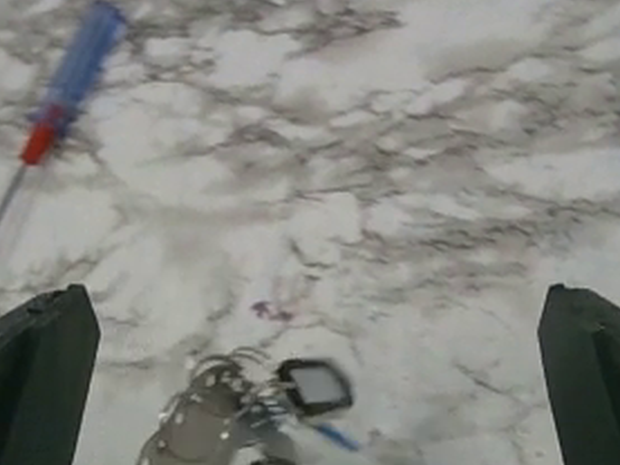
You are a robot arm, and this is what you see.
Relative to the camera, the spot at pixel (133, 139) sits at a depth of 54 centimeters.
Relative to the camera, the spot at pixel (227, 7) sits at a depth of 55 centimeters.
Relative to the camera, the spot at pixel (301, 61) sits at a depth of 50 centimeters.
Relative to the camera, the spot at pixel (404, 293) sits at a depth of 40 centimeters.
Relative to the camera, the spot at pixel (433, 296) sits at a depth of 40 centimeters.
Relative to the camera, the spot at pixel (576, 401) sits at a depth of 13 centimeters.
